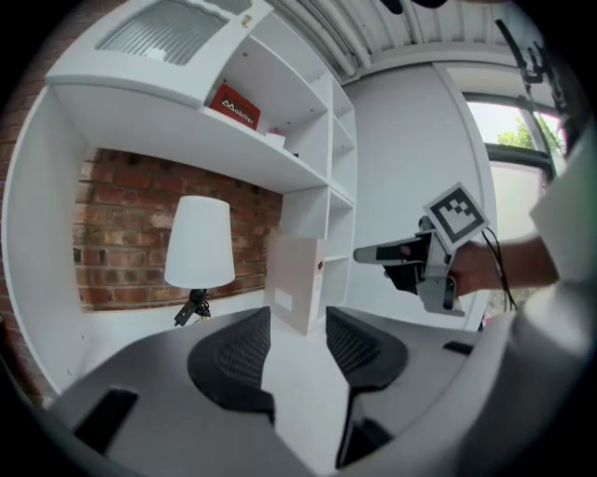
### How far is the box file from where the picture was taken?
around 445 millimetres

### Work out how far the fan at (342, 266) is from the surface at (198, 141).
not in the image

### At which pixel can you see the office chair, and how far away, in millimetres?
not visible

